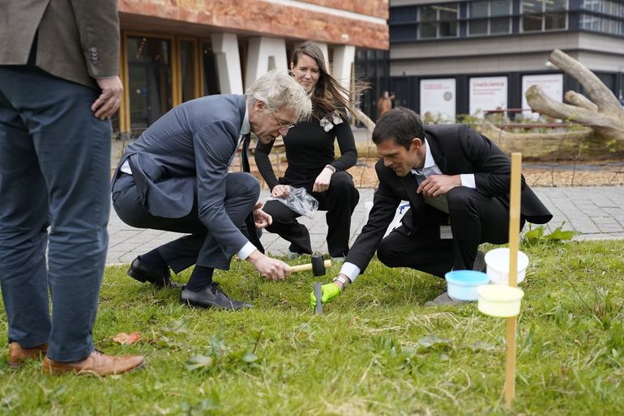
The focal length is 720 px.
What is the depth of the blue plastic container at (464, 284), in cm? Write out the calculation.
Edges: (445, 280), (489, 280)
True span ≈ 13.0 cm
Span in pixels = 489 − 445 = 44 px
Distance = focal length × true span ÷ span in pixels = 720 × 13.0 ÷ 44 = 212.7 cm
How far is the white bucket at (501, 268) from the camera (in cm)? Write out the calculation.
Edges: (485, 262), (529, 262)
True span ≈ 13.6 cm
Span in pixels = 529 − 485 = 44 px
Distance = focal length × true span ÷ span in pixels = 720 × 13.6 ÷ 44 = 222.5 cm
